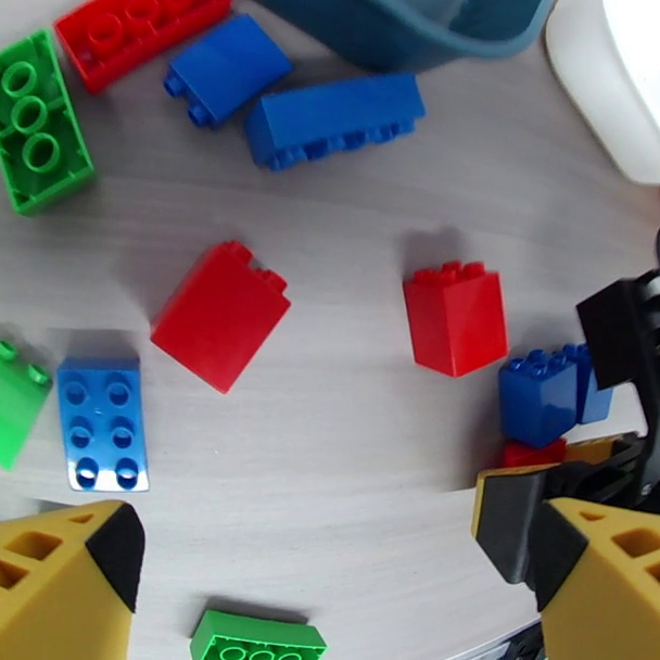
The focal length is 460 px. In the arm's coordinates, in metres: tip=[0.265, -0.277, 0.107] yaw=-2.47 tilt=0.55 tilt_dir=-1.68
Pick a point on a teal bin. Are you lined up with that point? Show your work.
Teal bin: pixel (416, 28)
Where the gripper would land: (227, 419)
Error right in the picture ≈ 0.042 m
Error up in the picture ≈ 0.138 m
Picture right, in the arm's axes = (cos(yaw), sin(yaw)) = (cos(-2.47), sin(-2.47)) = (-0.783, -0.622)
Picture up, in the arm's axes = (-sin(yaw), cos(yaw)) = (0.622, -0.783)
Move = error right · picture right + error up · picture up = 0.042 · (-0.783, -0.622) + 0.138 · (0.622, -0.783) = (0.053, -0.134) m
Goal = tip + move = (0.265, -0.277) + (0.053, -0.134) = (0.318, -0.411) m
Length of the move = √(0.053² + (-0.134)²) = 0.144 m
Lined up (within 0.02 m)? 0.144 ≥ 0.02, so no
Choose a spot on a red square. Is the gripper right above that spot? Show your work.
Red square: pixel (220, 315)
Where the gripper would land: (227, 419)
Error right in the picture ≈ -0.007 m
Error up in the picture ≈ 0.045 m
Picture right, in the arm's axes = (cos(yaw), sin(yaw)) = (cos(-2.47), sin(-2.47)) = (-0.783, -0.622)
Picture up, in the arm's axes = (-sin(yaw), cos(yaw)) = (0.622, -0.783)
Move = error right · picture right + error up · picture up = -0.007 · (-0.783, -0.622) + 0.045 · (0.622, -0.783) = (0.033, -0.031) m
Goal = tip + move = (0.265, -0.277) + (0.033, -0.031) = (0.298, -0.308) m
Length of the move = √(0.033² + (-0.031)²) = 0.045 m
Lined up (within 0.02 m)? 0.045 ≥ 0.02, so no
